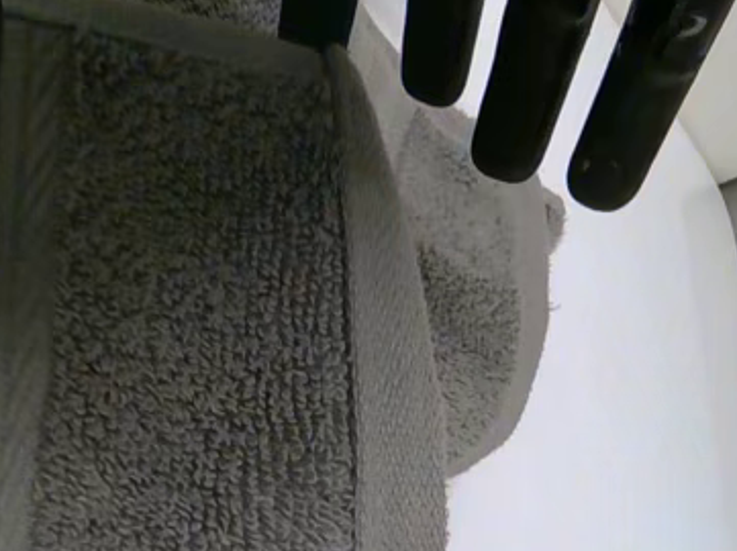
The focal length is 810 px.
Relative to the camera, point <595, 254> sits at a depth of 0.445 m.
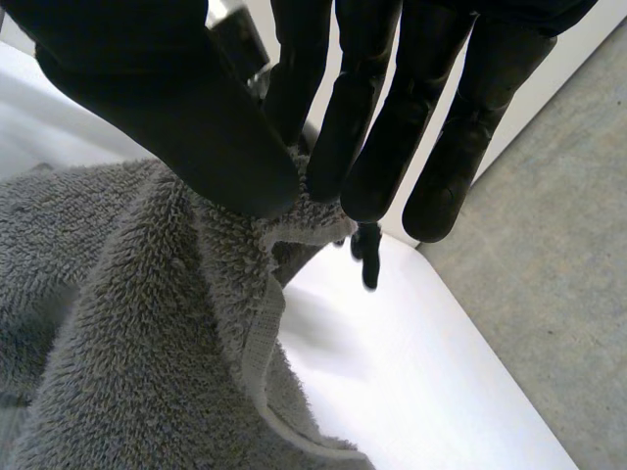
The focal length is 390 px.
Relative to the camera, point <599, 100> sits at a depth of 0.728 m.
